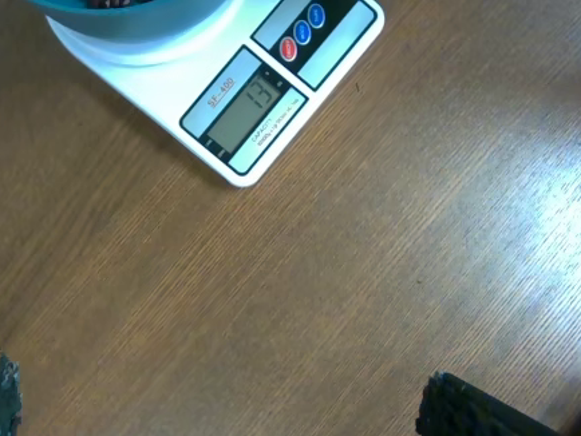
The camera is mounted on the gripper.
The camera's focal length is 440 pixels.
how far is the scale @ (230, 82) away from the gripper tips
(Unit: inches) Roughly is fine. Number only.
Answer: 9
